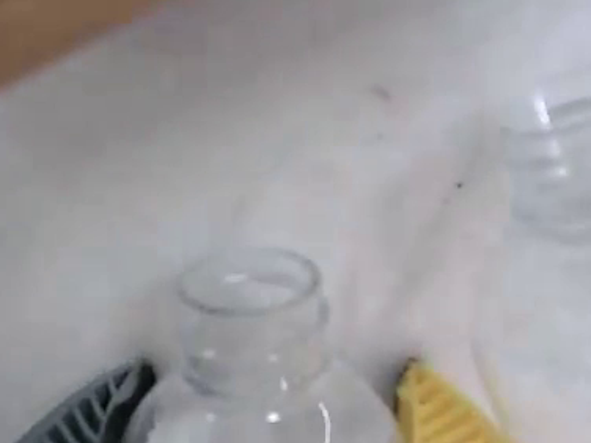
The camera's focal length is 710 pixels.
how far apart pixel (367, 123) and pixel (283, 205)
I need it in cm.
Answer:
2.2 centimeters
Work out how far pixel (283, 205) is from the camera's viewpoint. I need it in cm.
Answer:
Estimated at 13.8 centimeters.
distance from camera to pixel (436, 398), in cm?
Answer:
The depth is 14.0 centimeters.
Tell me how far into the scene pixel (365, 192) sits, measured from the camera. I need it in cm.
Answer:
Roughly 13.9 centimeters.
In this picture, how far from the camera is pixel (367, 123), in cm?
Answer:
That's 13.5 centimeters.
distance pixel (436, 398) and pixel (365, 192)
I need it in cm.
Answer:
4.3 centimeters
What's the range from the camera to pixel (536, 73), in cm?
Answer:
Approximately 13.5 centimeters.
How far back from the lens is pixel (8, 371), in cm?
Answer:
It's 13.9 centimeters away.
